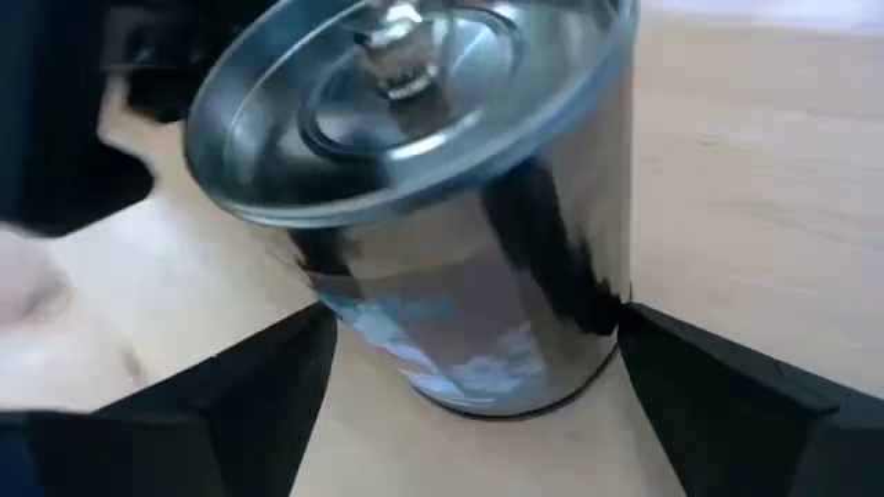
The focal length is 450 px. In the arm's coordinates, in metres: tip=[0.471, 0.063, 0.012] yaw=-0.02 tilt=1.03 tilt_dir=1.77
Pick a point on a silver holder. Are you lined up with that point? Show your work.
Silver holder: at (430, 220)
Spot straight below the gripper: (483, 321)
Offset right in the image ≈ 0.008 m (measured in the arm's xy plane; from this camera angle, the point appears left of the landing spot)
Offset up in the image ≈ -0.014 m (measured in the arm's xy plane; from this camera angle, the point appears above the landing spot)
Image right, in the arm's axes = (cos(yaw), sin(yaw)) = (cos(-0.02), sin(-0.02)) = (1.000, -0.020)
Image up, in the arm's axes = (-sin(yaw), cos(yaw)) = (0.020, 1.000)
Move = offset right · image right + offset up · image up = 0.008 · (1.000, -0.020) + (-0.014) · (0.020, 1.000) = (0.008, -0.014) m
New position = tip + move = (0.471, 0.063) + (0.008, -0.014) = (0.479, 0.049) m
Length of the move = √(0.008² + (-0.014)²) = 0.016 m
Lined up (within 0.02 m)? 0.016 < 0.02, so yes
